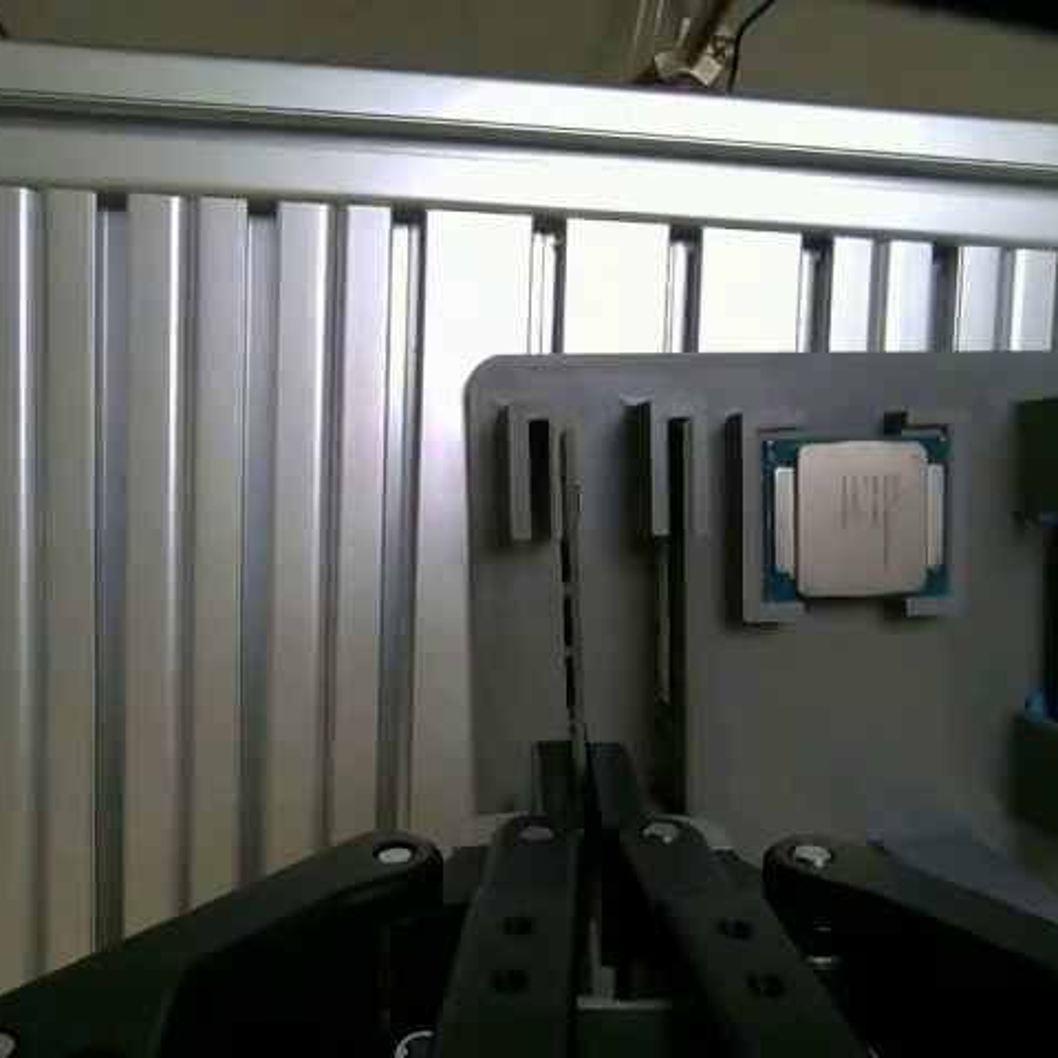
I'm wondering how far the square silver processor chip at (854, 534) is from the grey parts holder at (838, 717). Give it in millimetres. Just the number.
=> 57
Not the length, the width: how wide is the square silver processor chip at (854, 534)? Give it in millimetres. Just the number.
=> 48
